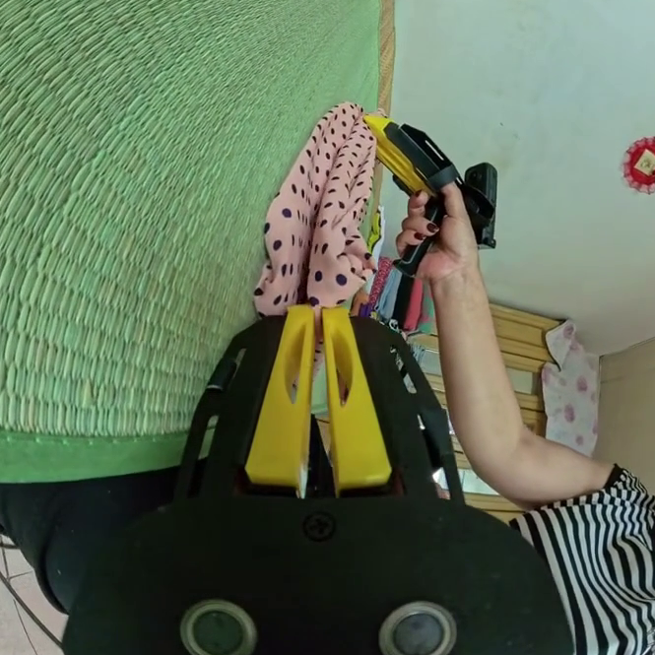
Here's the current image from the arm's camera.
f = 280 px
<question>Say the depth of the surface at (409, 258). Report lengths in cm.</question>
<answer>Approximately 32.1 centimeters.</answer>
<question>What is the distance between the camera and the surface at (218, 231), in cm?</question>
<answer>Depth: 11.8 centimeters.</answer>
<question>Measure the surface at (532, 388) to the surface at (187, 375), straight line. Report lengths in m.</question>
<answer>2.223 meters</answer>
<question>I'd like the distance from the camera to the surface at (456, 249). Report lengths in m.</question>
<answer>Maybe 0.289 meters.</answer>
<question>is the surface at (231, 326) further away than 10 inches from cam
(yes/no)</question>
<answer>no</answer>
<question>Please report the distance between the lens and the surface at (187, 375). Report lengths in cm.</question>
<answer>That's 11.1 centimeters.</answer>
